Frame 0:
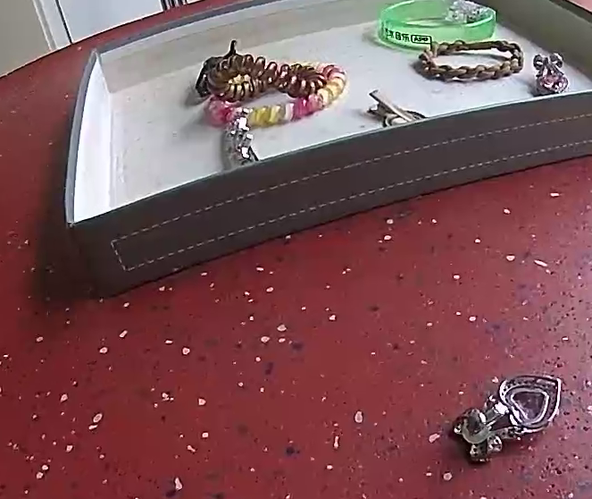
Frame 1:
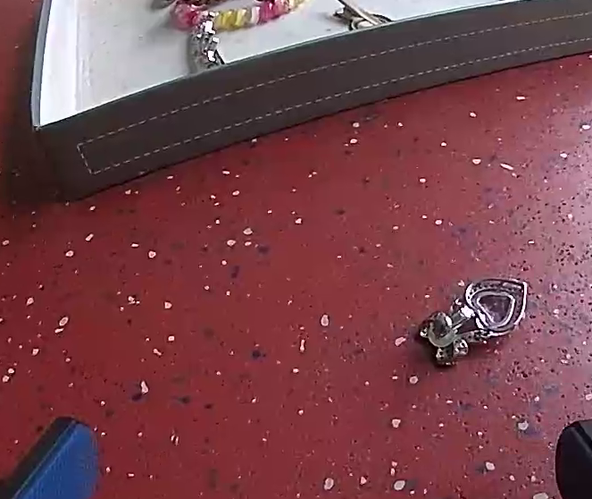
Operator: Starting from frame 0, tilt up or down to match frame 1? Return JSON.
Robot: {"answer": "down"}
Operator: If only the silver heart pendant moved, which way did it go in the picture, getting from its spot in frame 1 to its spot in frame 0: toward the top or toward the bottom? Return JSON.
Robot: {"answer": "toward the bottom"}
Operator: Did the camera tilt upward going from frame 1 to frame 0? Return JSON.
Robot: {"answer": "yes"}
